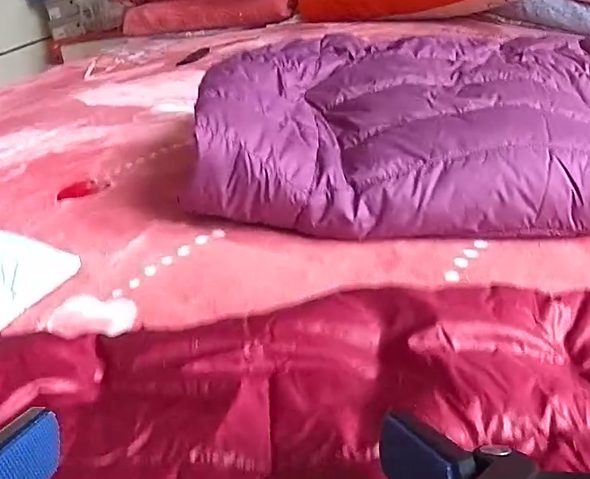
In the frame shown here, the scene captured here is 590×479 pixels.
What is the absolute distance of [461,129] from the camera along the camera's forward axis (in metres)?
0.370

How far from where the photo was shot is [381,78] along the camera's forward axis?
0.450 metres

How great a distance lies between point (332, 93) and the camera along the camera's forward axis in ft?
1.421

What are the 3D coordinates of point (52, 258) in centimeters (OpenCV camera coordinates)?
(-14.9, 1.0, 34.3)

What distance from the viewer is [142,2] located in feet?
5.322

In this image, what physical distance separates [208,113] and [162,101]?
41.8 centimetres

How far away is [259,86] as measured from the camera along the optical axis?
15.79 inches

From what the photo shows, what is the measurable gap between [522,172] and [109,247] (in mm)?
265

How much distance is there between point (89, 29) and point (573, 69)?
7.015ft

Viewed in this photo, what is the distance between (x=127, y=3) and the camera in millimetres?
1669

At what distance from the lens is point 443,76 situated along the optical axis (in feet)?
1.426

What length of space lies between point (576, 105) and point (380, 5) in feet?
3.049

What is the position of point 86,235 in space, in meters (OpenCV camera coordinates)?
(-0.142, -0.004, 0.388)

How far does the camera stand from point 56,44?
7.501ft

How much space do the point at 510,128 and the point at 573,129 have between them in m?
0.045

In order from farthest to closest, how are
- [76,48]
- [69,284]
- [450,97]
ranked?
[76,48]
[450,97]
[69,284]

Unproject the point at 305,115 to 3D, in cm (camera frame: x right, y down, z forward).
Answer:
(0.8, -8.3, 38.9)

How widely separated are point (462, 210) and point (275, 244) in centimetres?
11.4

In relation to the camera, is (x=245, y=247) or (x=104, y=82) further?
(x=104, y=82)

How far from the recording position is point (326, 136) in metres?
0.379

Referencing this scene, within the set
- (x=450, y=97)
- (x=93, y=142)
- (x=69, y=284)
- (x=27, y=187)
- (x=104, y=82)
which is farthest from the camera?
(x=104, y=82)

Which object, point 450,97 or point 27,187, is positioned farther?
point 27,187

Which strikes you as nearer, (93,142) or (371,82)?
(371,82)
